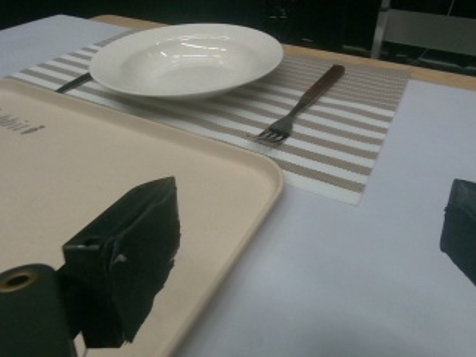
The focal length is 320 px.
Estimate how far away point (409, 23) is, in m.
1.526
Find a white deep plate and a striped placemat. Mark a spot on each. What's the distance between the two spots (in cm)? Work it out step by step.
White deep plate: at (182, 61), depth ~ 41.6 cm
Striped placemat: at (325, 158), depth ~ 27.8 cm
Gap in the image plane ~ 21.1 cm
Depth gap = 41.6 - 27.8 = 13.8 cm
Total distance = sqrt(gap in the image plane**2 + depth gap**2) = sqrt(21.1**2 + 13.8**2) = 25.2 cm
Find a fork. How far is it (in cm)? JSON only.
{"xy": [277, 133], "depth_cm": 30.4}
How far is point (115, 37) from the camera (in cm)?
50.8
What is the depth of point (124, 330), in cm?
6.6
